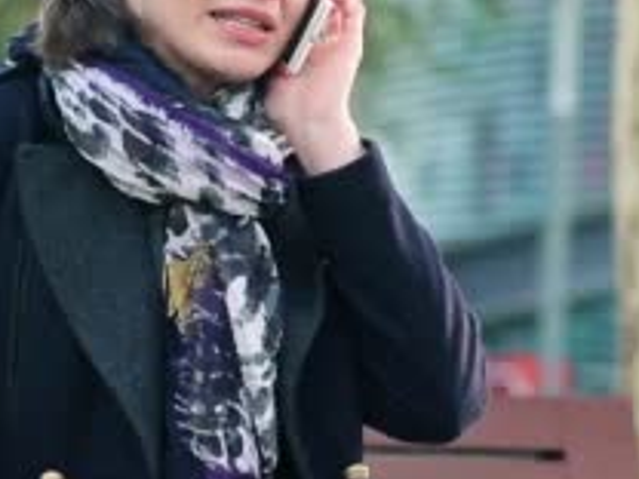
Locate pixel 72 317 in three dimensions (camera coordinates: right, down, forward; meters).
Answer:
(-0.28, 0.09, 2.79)

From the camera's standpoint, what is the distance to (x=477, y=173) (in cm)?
4332

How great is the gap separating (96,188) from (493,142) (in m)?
40.1

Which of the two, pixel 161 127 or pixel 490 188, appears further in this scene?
pixel 490 188

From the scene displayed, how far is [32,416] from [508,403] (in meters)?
1.36

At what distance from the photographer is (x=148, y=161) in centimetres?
282

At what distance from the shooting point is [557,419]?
4.01 metres

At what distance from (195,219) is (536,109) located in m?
38.7

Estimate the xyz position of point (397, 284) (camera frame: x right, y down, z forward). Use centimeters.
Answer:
(9, 5, 291)

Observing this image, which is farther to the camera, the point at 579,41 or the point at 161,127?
the point at 579,41

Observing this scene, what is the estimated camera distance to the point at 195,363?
2.83 meters

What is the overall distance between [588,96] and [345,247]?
37.9 meters

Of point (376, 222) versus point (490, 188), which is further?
point (490, 188)

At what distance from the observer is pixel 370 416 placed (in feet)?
10.1

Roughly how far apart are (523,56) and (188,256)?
129 ft

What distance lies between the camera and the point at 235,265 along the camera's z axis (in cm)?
287

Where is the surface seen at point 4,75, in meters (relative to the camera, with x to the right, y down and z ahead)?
(-0.38, -0.20, 2.99)

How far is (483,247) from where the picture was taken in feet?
120

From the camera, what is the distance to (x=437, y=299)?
295 centimetres

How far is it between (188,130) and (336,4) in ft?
1.09

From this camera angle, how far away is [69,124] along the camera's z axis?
285cm
